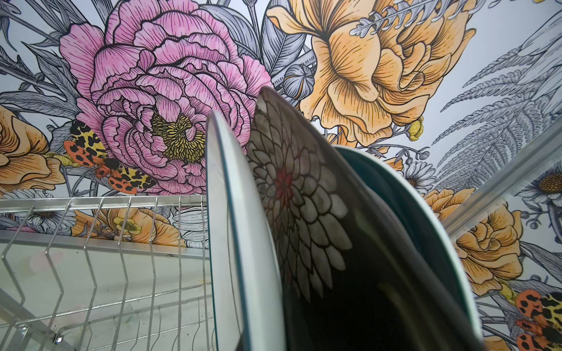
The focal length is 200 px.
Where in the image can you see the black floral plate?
[303, 198]

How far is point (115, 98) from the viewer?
315 millimetres

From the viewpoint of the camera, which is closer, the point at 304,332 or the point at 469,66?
the point at 304,332

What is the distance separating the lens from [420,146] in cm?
41.0

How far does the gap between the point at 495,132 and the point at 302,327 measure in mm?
569

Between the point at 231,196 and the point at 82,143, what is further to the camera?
the point at 82,143

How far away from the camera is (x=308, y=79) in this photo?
0.319 m

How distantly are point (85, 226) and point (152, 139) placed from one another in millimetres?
315

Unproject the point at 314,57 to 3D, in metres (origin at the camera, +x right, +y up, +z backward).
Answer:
(0.061, 0.185, -0.302)

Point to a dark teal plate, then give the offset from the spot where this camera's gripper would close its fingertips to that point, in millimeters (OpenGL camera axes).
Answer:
(410, 198), offset (66, 45, 1)

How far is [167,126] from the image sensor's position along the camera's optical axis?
0.347m

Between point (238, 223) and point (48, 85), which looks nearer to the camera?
point (238, 223)

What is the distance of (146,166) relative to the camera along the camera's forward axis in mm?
391

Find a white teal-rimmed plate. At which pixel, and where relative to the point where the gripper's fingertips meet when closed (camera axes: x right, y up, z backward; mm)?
(231, 227), offset (-13, 37, 29)

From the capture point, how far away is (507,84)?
1.132 ft

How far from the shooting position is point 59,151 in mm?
360

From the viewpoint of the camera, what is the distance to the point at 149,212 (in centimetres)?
46.4

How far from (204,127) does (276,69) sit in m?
0.155

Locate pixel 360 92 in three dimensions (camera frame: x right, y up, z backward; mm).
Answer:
(147, 150, -338)

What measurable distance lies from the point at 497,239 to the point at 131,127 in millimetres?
822
